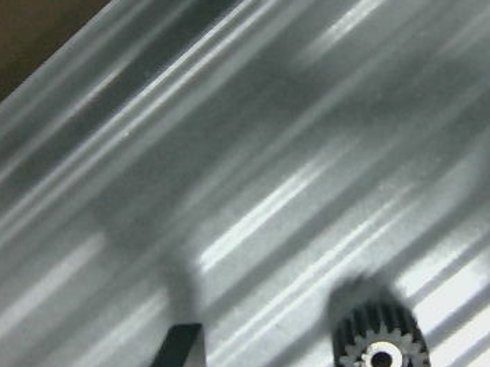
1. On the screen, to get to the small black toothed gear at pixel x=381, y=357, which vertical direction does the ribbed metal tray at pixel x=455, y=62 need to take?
down
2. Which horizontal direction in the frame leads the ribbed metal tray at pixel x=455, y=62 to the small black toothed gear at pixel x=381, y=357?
left
